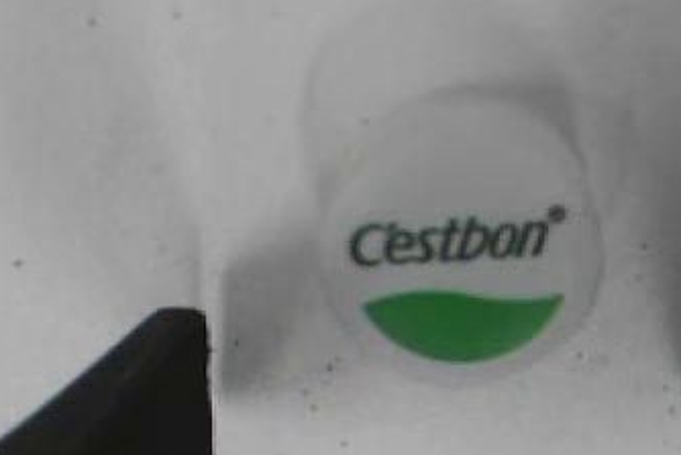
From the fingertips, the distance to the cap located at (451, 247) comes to 2.9 cm.
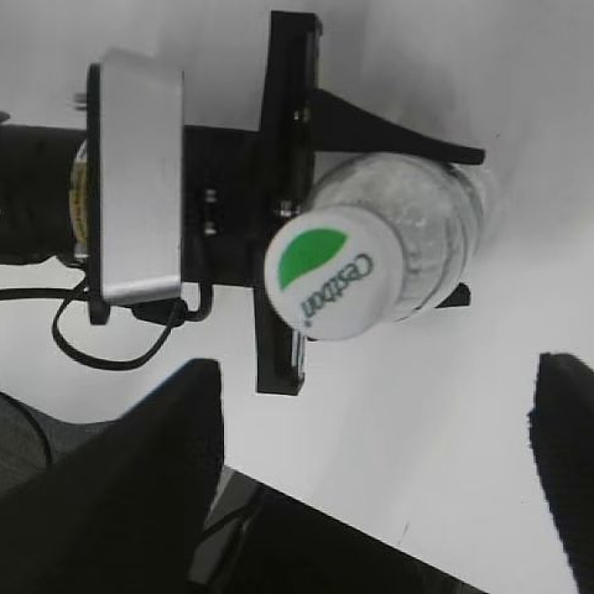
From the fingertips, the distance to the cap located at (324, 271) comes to 3.2 cm.
